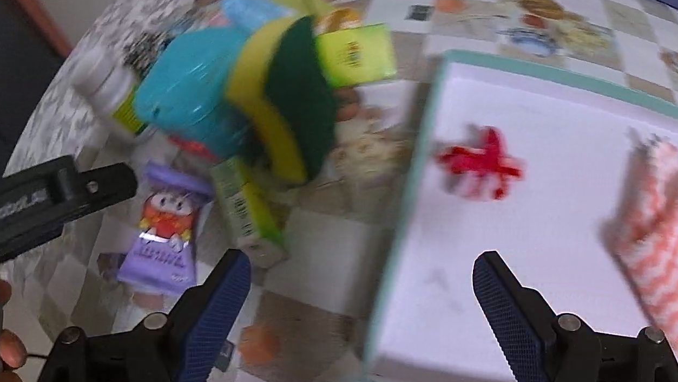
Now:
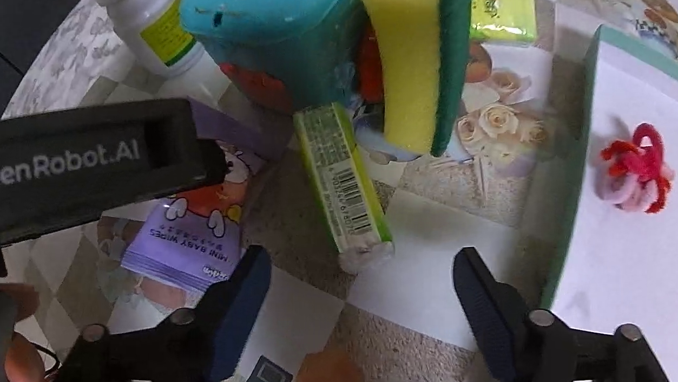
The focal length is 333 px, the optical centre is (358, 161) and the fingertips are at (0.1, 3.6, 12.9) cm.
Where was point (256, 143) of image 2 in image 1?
[197, 187]
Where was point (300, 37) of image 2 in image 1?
[204, 119]
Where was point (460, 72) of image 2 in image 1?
[322, 120]
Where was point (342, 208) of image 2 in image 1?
[237, 222]
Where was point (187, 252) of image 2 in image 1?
[159, 265]
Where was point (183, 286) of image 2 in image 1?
[161, 292]
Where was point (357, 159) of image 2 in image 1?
[249, 190]
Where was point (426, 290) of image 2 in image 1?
[314, 275]
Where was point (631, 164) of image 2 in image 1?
[464, 164]
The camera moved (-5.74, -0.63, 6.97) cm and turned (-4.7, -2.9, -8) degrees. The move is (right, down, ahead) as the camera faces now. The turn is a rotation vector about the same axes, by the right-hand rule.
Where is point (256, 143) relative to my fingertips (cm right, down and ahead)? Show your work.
Match in image 1: (197, 187)
Lens distortion: too large to triangulate
Estimated depth ≈ 17.3 cm
Right of the camera ≈ -5.5 cm
Down from the camera ≈ -1.0 cm
Offset = (right, down, depth) - fingertips = (-5.5, -1.0, 17.3) - (0.1, 3.6, 12.9) = (-5.6, -4.6, 4.4) cm
Between the fingers? no
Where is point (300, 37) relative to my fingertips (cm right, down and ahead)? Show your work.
Match in image 1: (204, 119)
Lens distortion: too large to triangulate
Estimated depth ≈ 11.7 cm
Right of the camera ≈ -2.2 cm
Down from the camera ≈ -4.6 cm
Offset = (right, down, depth) - fingertips = (-2.2, -4.6, 11.7) - (0.1, 3.6, 12.9) = (-2.3, -8.2, -1.2) cm
Between the fingers? no
